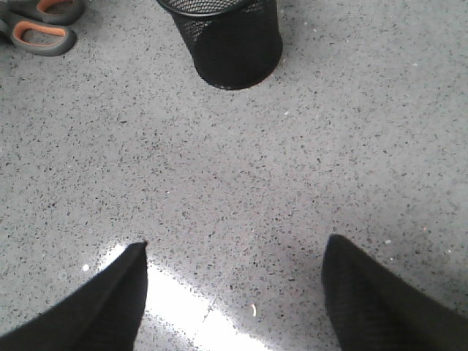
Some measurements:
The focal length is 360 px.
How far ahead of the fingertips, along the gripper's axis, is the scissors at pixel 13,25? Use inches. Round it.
12
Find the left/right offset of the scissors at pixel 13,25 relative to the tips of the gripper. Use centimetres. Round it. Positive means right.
-23
